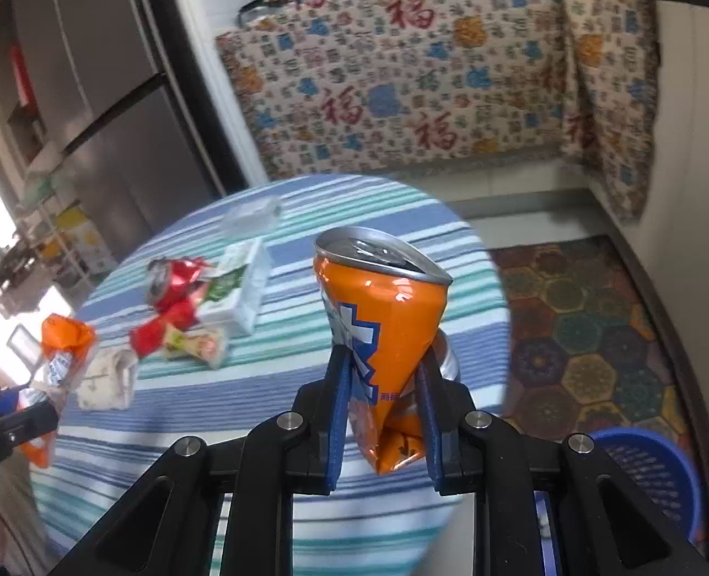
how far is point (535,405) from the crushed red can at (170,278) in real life Around 66.6cm.
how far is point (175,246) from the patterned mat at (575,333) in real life Around 84.4cm.
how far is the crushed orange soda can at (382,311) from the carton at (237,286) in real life Around 23.6cm.
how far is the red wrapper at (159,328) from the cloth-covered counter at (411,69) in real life Around 79.5cm.
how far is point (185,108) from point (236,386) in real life Around 91.1cm.
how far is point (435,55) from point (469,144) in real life Around 26.9cm.
